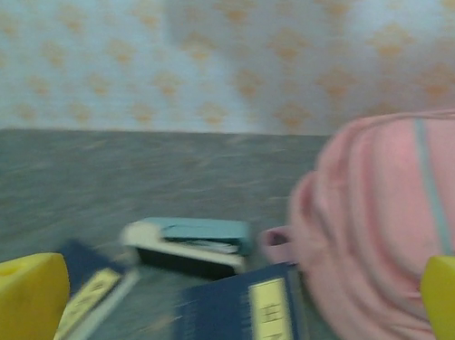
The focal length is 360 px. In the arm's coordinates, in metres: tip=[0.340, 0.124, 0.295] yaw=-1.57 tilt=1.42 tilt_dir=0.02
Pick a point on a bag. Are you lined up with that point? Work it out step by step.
Bag: at (405, 190)
Where the gripper would land if it went straight down: below the picture
Gap right in the picture ~ 0.141 m
Gap up in the picture ~ 0.214 m
Picture right, in the arm's axes = (cos(yaw), sin(yaw)) = (cos(-1.57), sin(-1.57)) = (0.001, -1.000)
Picture up, in the arm's axes = (-sin(yaw), cos(yaw)) = (1.000, 0.001)
Move = gap right * picture right + gap up * picture up = 0.141 * (0.001, -1.000) + 0.214 * (1.000, 0.001) = (0.214, -0.141) m
Goal = tip + move = (0.340, 0.124) + (0.214, -0.141) = (0.554, -0.017) m
Distance to move = sqrt(0.214**2 + (-0.141)**2) = 0.256 m
Lined up (within 0.02 m)? 0.256 >= 0.02, so no
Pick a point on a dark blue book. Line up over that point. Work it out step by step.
Dark blue book: at (246, 315)
Where the gripper would land if it went straight down: below the picture
Gap right in the picture ~ -0.037 m
Gap up in the picture ~ 0.127 m
Picture right, in the arm's axes = (cos(yaw), sin(yaw)) = (cos(-1.57), sin(-1.57)) = (0.001, -1.000)
Picture up, in the arm's axes = (-sin(yaw), cos(yaw)) = (1.000, 0.001)
Move = gap right * picture right + gap up * picture up = -0.037 * (0.001, -1.000) + 0.127 * (1.000, 0.001) = (0.127, 0.037) m
Goal = tip + move = (0.340, 0.124) + (0.127, 0.037) = (0.467, 0.161) m
Distance to move = sqrt(0.127**2 + 0.037**2) = 0.132 m
Lined up before moving (within 0.02 m)? 0.132 >= 0.02, so no
